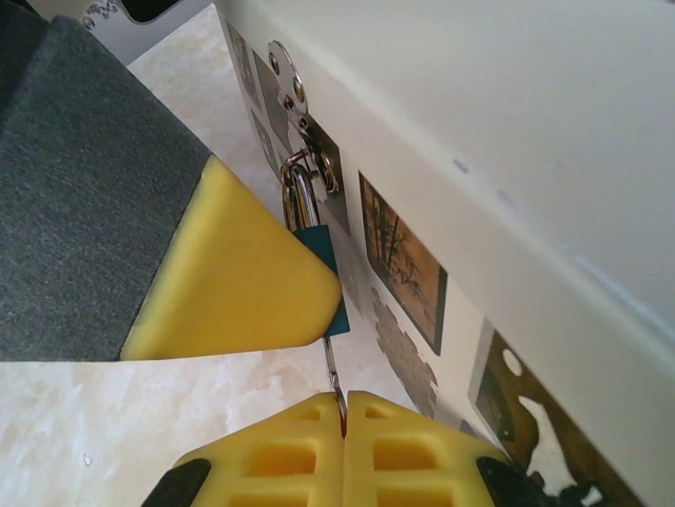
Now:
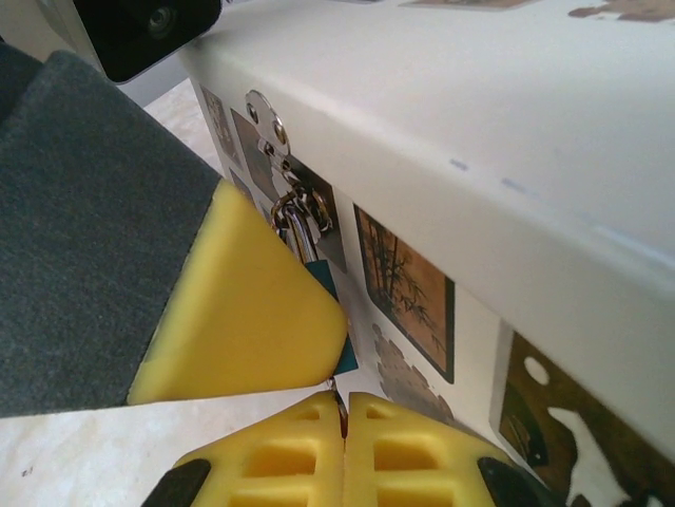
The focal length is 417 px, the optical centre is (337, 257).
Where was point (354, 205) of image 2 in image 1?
[359, 173]
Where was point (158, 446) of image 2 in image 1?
hidden
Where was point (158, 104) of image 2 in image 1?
[199, 19]
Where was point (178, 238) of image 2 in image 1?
moved
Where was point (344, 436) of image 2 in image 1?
on the gripper
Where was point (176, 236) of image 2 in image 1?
moved
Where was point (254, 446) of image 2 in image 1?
on the gripper
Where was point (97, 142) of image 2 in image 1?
moved
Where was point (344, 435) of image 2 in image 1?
on the gripper
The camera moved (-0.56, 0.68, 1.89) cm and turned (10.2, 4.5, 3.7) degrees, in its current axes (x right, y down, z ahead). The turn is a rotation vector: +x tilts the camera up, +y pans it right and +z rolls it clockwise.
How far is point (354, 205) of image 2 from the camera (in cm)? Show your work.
Match in image 1: (359, 173)
Lens distortion: small
With the camera's turn undone = (359, 173) rotated by (-10.2, -4.5, -3.7) degrees = (323, 248)
Disparity in y = 248 − 205 = 43 px
Pixels from centre = 248 − 257 = -9 px
Depth = (focal length × move down − pixels from centre × move ahead) / disparity = (417 × 0.68 − (-9) × 1.89) / 43 = (283.56 − (-17.01)) / 43 = 300.57 / 43 = 7.0 cm
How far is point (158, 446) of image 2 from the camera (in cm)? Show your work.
Match in image 1: hidden, so can't triangulate
Depth ≈ 17.4 cm
